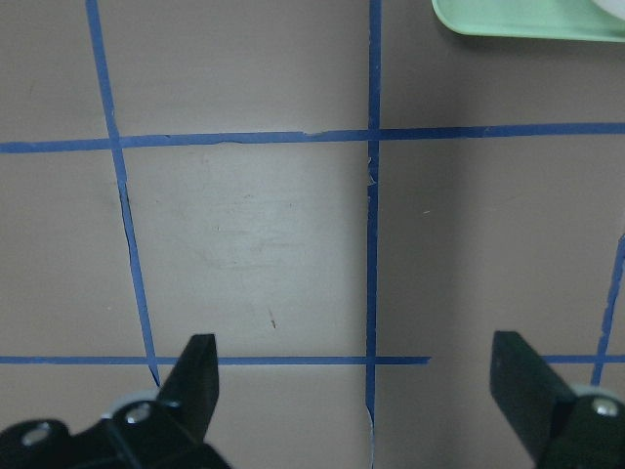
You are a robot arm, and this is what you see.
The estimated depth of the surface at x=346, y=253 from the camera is 44.9 cm.
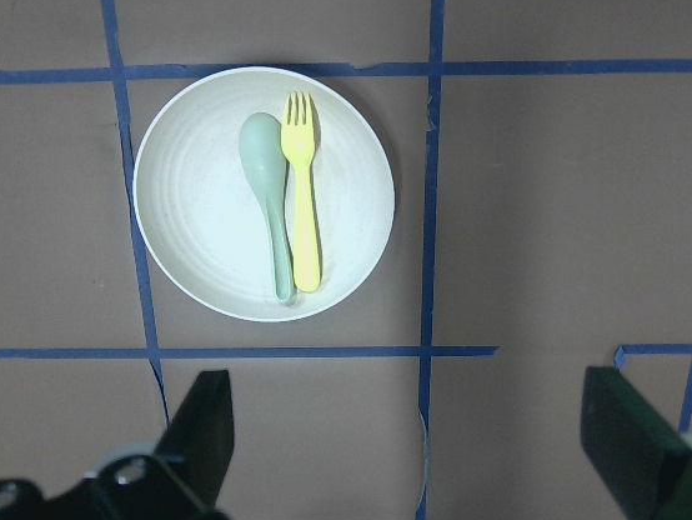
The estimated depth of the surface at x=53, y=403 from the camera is 54.2 cm.
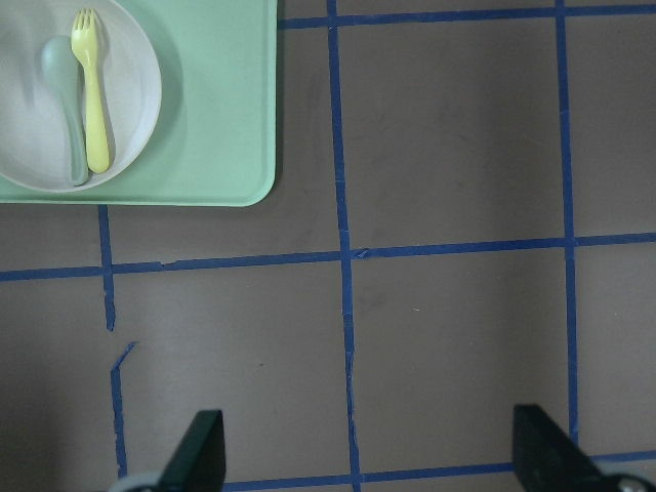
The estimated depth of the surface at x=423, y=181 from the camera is 49.4 cm.
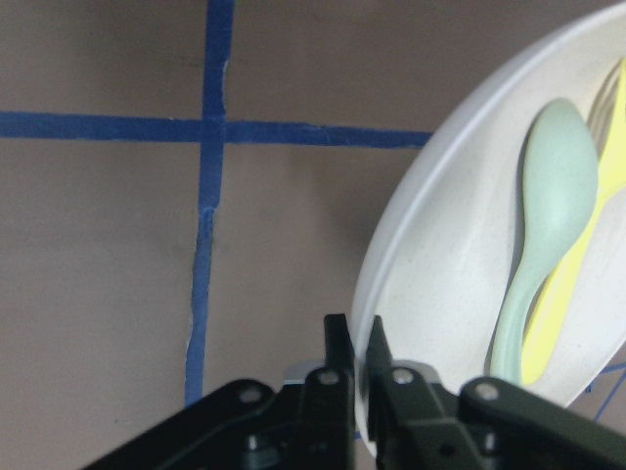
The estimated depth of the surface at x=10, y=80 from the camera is 16.1 cm.
